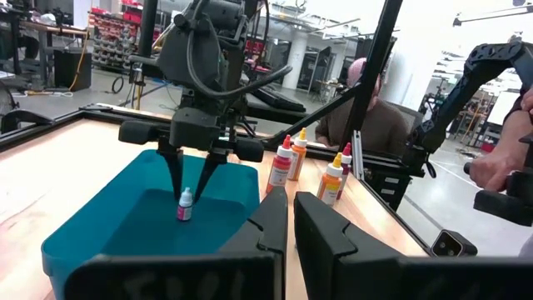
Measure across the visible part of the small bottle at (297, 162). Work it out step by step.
Real size ≈ 12.4 cm
Endpoints: (295, 180), (301, 129)
Size in pixels = √((301 − 295)² + (180 − 129)²) = 51 px
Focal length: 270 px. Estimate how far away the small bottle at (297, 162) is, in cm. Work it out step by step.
Depth = focal length × real size / size in pixels = 270 × 12.4 / 51 = 65.6 cm
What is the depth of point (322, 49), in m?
4.216
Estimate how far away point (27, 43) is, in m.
3.601
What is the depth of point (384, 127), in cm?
113.9
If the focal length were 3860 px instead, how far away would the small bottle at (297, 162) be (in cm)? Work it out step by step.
Depth = focal length × real size / size in pixels = 3860 × 12.4 / 51 = 938.5 cm
